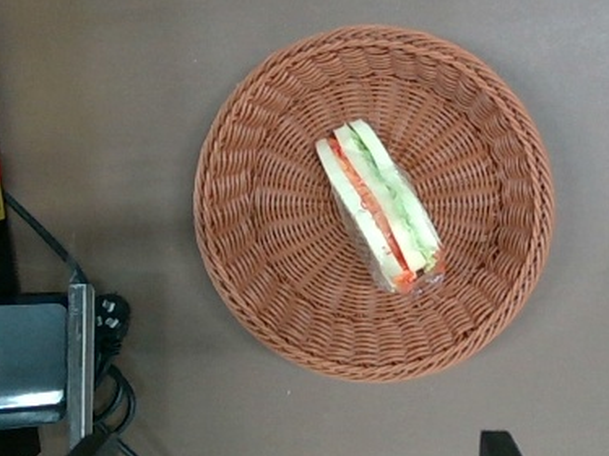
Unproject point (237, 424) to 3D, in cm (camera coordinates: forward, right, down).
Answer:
(62.5, -6.1, 18.6)

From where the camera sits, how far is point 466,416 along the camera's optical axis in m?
0.585

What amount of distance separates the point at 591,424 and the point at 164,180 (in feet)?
1.486

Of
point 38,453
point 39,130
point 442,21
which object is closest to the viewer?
point 442,21

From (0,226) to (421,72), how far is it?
39.9 cm

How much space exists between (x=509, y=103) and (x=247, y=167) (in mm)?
228

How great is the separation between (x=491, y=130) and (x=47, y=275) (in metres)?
0.429

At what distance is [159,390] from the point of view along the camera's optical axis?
631 millimetres

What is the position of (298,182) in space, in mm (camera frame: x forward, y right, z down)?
(556, -4, -40)

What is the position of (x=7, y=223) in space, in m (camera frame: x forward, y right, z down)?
(0.620, -0.272, -0.006)

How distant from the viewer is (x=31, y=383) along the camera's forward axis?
0.582 metres

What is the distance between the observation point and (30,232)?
24.44 inches

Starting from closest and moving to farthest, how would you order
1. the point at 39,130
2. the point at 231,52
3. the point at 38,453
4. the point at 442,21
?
the point at 442,21
the point at 231,52
the point at 39,130
the point at 38,453

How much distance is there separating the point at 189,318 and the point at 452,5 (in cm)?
37.1

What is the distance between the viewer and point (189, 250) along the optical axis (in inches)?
23.58

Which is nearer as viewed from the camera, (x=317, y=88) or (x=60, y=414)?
(x=317, y=88)

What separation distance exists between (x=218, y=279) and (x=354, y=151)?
15.7 cm

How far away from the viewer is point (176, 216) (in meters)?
0.595

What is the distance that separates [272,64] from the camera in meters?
0.504

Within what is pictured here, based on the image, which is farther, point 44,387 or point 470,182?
point 44,387

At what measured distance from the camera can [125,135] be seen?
587 millimetres

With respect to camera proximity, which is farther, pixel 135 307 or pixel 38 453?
pixel 38 453

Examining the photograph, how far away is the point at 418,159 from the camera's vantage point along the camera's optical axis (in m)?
0.534
